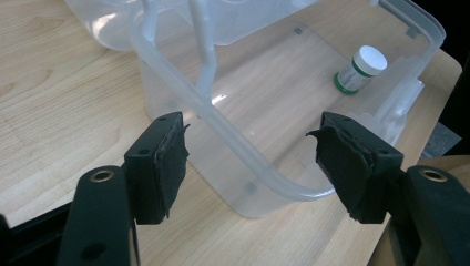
- To grasp the small bottle at x=367, y=64, what opening width is needed (millimeters)?
- 32mm
- How far off is the small bottle at x=367, y=64 from whoever took this picture (millimeters)?
- 297mm
- Need depth of the box at x=244, y=78 from the camera. (in millimeters)
- 306mm
